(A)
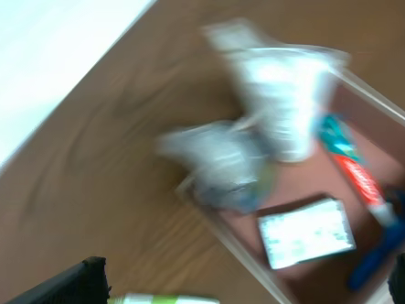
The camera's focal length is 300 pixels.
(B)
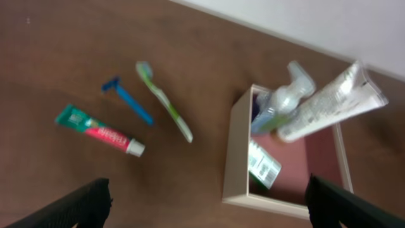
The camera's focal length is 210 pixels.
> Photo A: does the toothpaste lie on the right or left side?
right
